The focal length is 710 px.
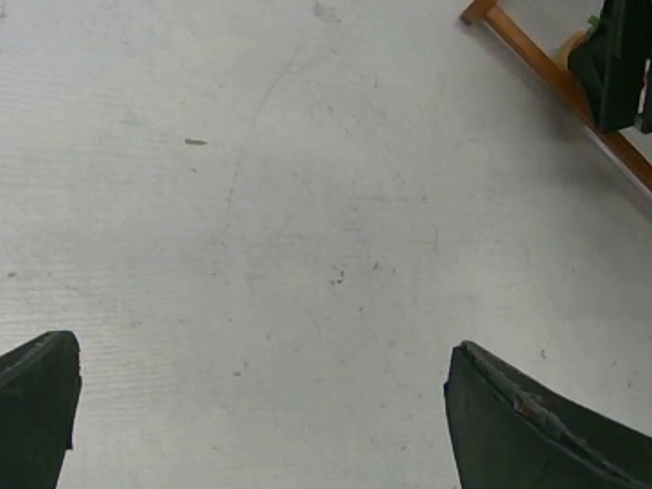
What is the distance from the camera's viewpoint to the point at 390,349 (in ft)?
1.34

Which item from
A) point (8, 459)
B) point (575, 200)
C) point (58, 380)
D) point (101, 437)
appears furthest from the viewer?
point (575, 200)

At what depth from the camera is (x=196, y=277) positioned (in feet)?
1.24

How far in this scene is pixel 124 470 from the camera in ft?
1.10

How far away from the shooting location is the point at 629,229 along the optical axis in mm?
499

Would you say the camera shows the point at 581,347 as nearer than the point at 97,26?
No

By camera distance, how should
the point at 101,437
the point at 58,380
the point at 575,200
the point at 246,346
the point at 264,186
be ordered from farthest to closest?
1. the point at 575,200
2. the point at 264,186
3. the point at 246,346
4. the point at 101,437
5. the point at 58,380

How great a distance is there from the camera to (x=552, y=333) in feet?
1.48

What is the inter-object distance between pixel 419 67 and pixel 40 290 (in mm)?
276

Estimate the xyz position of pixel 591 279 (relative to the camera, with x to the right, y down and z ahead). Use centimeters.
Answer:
(17.5, 2.3, 47.5)

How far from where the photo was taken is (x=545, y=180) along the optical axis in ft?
1.58

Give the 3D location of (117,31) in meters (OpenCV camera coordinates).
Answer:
(-0.119, -0.121, 0.399)

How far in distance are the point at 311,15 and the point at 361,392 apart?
236 mm

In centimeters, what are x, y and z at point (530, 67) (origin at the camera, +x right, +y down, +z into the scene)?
(13.6, -11.7, 48.3)

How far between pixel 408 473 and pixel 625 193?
0.26m

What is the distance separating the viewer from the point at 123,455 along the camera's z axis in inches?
13.27

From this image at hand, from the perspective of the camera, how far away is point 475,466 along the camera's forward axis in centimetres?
12.8

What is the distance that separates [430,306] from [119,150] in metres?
0.20

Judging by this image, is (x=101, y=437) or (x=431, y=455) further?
(x=431, y=455)

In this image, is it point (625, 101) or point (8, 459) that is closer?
point (8, 459)

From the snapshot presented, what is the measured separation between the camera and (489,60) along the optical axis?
494mm

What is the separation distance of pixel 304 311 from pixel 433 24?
8.77 inches

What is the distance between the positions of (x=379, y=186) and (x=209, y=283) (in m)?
0.12
